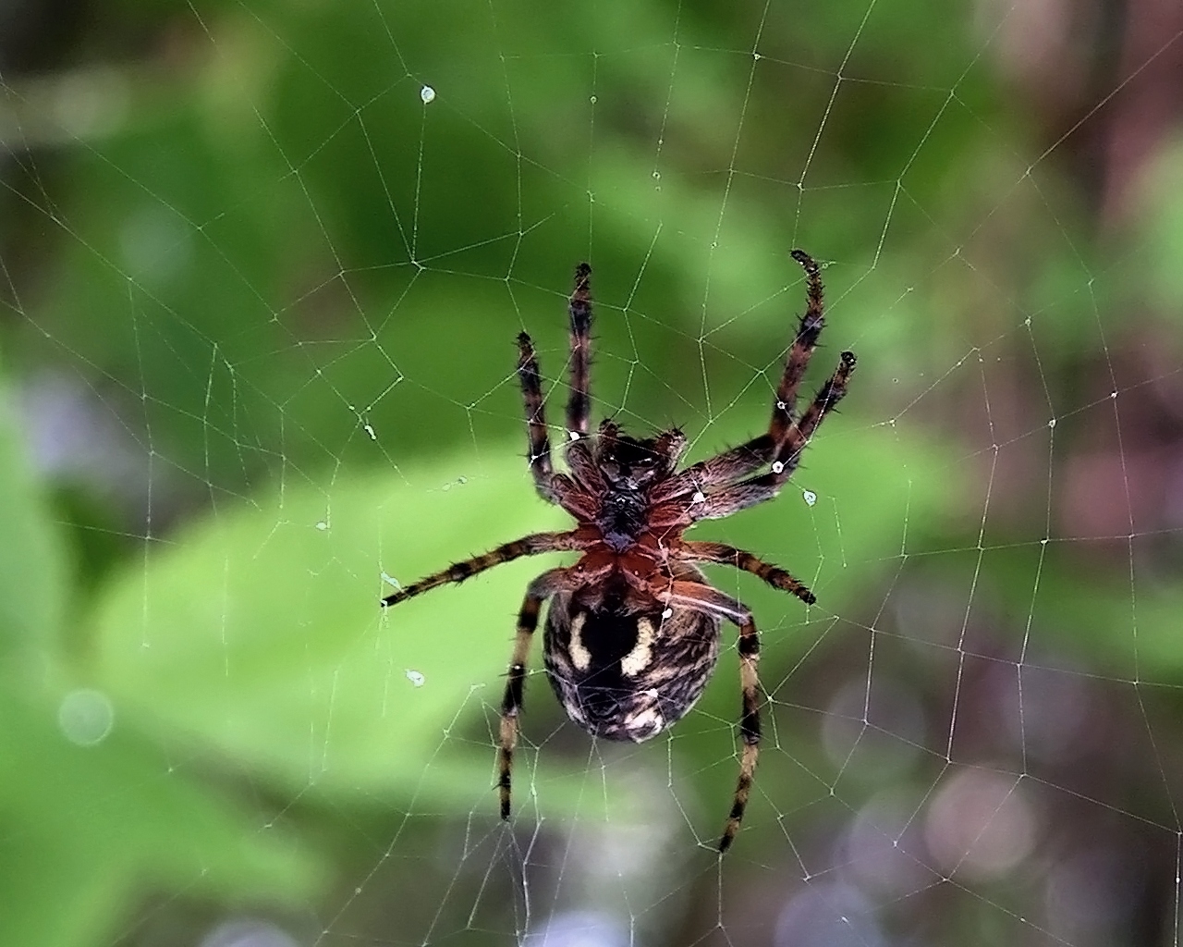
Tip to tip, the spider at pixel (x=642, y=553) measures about one inch.
